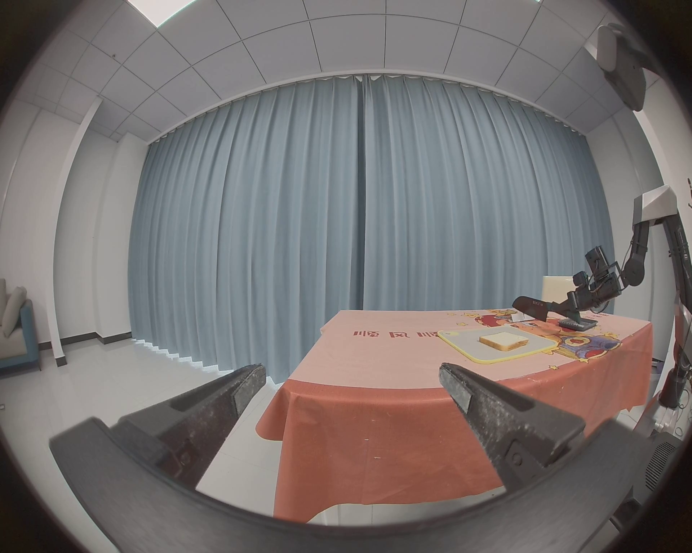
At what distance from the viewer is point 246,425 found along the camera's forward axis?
87.4 centimetres

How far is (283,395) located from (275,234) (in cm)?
127.7

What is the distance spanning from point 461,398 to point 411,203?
4.592 ft

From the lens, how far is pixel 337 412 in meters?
0.20

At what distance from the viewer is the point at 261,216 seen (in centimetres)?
137.2

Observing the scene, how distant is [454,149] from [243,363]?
2.48 metres

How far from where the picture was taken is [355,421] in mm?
201

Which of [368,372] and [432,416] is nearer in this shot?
[432,416]

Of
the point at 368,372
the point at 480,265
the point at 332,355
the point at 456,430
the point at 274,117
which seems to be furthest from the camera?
the point at 274,117

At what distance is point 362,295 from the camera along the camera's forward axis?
51.27 inches

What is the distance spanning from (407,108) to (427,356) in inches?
74.99

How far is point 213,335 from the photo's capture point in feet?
4.66

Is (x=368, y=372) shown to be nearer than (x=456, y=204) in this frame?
Yes

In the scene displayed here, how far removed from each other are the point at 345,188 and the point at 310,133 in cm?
63.3

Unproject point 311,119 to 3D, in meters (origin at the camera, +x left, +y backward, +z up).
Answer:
(0.294, -1.313, 1.345)

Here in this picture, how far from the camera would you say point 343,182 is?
1.28 metres

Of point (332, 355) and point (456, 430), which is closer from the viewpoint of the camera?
point (456, 430)

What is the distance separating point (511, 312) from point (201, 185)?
2490 millimetres

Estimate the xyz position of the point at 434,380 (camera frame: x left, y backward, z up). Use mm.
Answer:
(-130, -236, -154)

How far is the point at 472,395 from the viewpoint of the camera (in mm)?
61

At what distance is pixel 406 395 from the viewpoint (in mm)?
209

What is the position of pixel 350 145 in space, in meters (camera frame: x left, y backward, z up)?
(-0.040, -1.277, 1.009)

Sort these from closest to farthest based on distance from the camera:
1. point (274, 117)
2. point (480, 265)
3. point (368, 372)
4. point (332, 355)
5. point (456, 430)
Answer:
point (456, 430)
point (368, 372)
point (332, 355)
point (480, 265)
point (274, 117)
